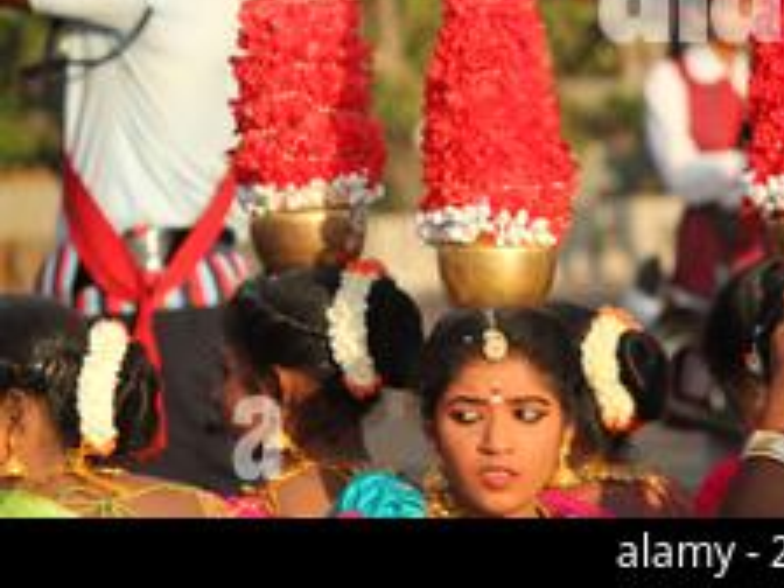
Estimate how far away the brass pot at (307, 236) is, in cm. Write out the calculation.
Edge pixels: (250, 241), (366, 232)
Actual size ≈ 18.5 cm
Size in the image = √((366 − 250)² + (241 − 232)²) = 116 px
Focal length ≈ 5430 px
Depth = focal length × actual size / size in the image = 5430 × 18.5 / 116 = 866.0 cm
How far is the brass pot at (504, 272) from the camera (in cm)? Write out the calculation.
Edge pixels: (438, 276), (555, 276)
Actual size ≈ 16.6 cm
Size in the image = 555 − 438 = 117 px
Depth = focal length × actual size / size in the image = 5430 × 16.6 / 117 = 770.4 cm
